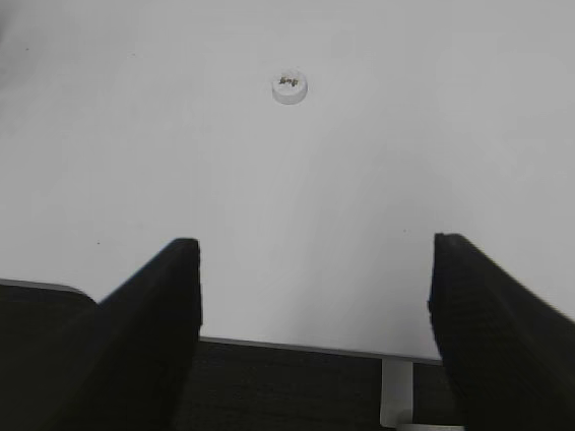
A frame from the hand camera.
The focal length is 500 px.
Question: From where this photo was taken, how far away is the small white cap?
Answer: 43.0 cm.

Question: How wide should I open the fingers to get around the small white cap?
Answer: 3.0 cm.

